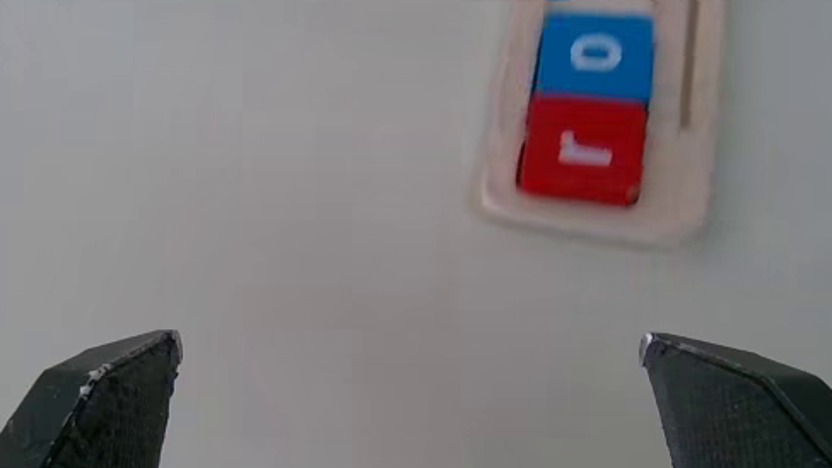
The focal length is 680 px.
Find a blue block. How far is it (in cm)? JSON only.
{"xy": [597, 55], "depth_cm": 19.3}
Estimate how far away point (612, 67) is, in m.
0.190
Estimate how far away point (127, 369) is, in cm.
7.9
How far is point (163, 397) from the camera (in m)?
0.093
